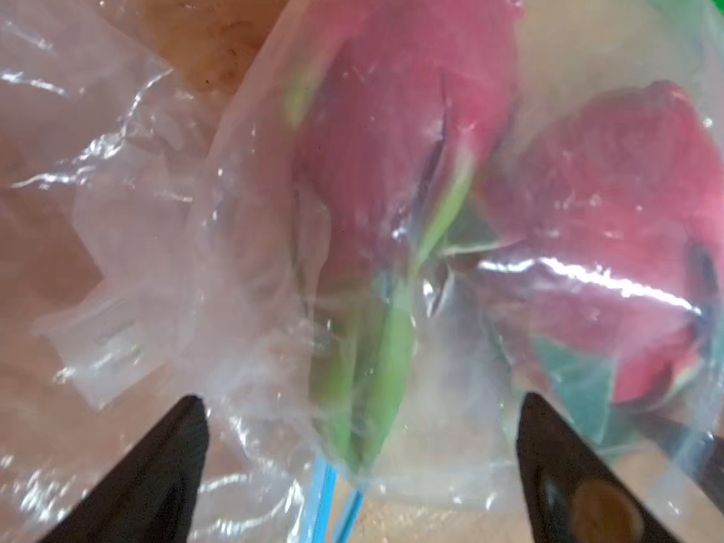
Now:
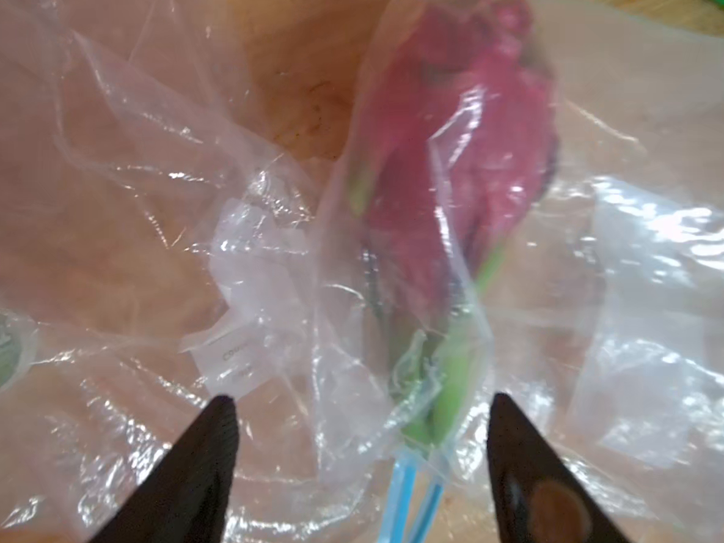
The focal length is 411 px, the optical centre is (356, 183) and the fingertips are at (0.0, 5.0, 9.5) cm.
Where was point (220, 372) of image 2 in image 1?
[94, 360]
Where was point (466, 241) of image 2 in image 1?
[426, 165]
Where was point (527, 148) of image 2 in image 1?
[500, 64]
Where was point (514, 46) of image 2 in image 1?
out of view
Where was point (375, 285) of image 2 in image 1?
[300, 232]
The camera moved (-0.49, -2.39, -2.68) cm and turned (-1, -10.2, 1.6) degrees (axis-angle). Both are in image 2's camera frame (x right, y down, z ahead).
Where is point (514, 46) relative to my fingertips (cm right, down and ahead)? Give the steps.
Match in image 1: out of view, so can't triangulate
Depth ≈ 14.9 cm
Right of the camera ≈ 5.7 cm
Down from the camera ≈ -4.6 cm
Offset = (right, down, depth) − fingertips = (5.7, -4.6, 14.9) − (0.0, 5.0, 9.5) = (5.7, -9.6, 5.4) cm
Between the fingers? no
